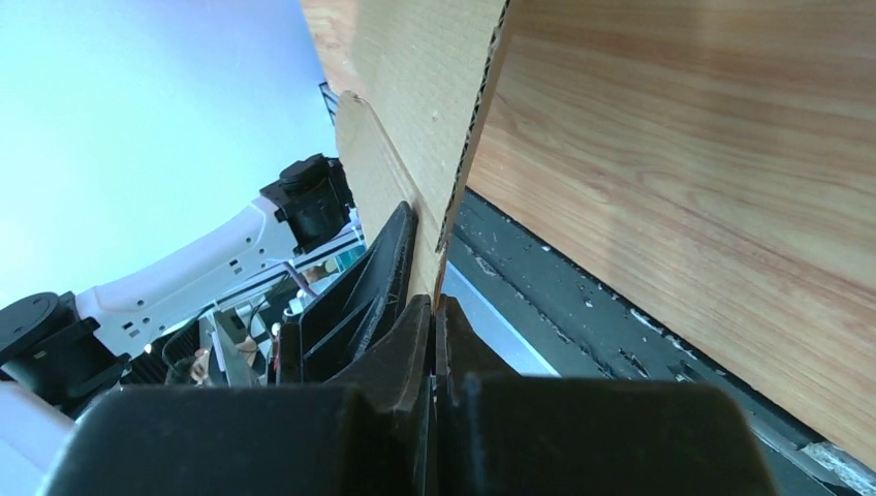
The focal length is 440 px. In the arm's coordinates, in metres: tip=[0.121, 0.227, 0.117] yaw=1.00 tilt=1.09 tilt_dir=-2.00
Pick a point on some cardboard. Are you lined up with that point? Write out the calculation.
Cardboard: pixel (411, 144)
Spot straight below the gripper: (660, 183)
Gap right in the image ≈ -0.069 m
Gap up in the image ≈ -0.002 m
Image right, in the arm's axes = (cos(yaw), sin(yaw)) = (cos(1.00), sin(1.00)) = (0.540, 0.841)
Image up, in the arm's axes = (-sin(yaw), cos(yaw)) = (-0.841, 0.540)
Move = gap right × image right + gap up × image up = -0.069 × (0.540, 0.841) + (-0.002) × (-0.841, 0.540) = (-0.036, -0.059) m
Target = tip + move = (0.121, 0.227) + (-0.036, -0.059) = (0.085, 0.168) m
Distance to move = √((-0.036)² + (-0.059)²) = 0.069 m
Lined up (within 0.02 m)? 0.069 ≥ 0.02, so no
